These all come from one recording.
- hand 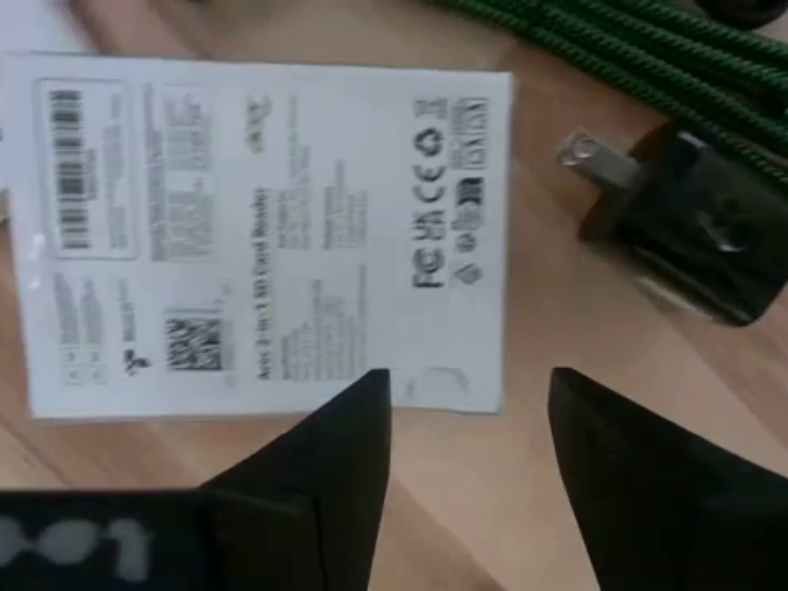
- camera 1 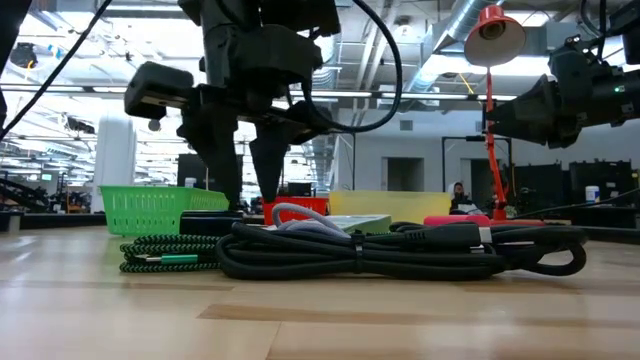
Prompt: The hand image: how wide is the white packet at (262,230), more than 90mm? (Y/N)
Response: Y

